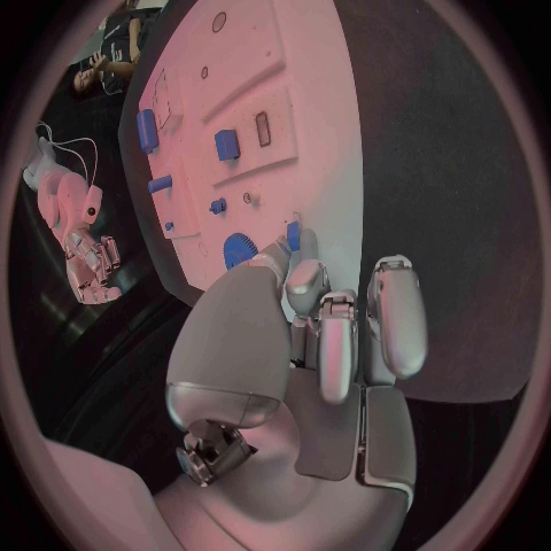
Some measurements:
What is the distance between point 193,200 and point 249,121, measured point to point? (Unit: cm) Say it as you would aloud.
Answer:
fourteen centimetres
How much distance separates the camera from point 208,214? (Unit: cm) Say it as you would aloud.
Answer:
twenty-one centimetres
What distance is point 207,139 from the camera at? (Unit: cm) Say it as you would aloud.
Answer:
fourteen centimetres
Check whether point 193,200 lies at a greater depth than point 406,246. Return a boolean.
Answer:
true
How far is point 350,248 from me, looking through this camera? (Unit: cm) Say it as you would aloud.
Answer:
thirteen centimetres
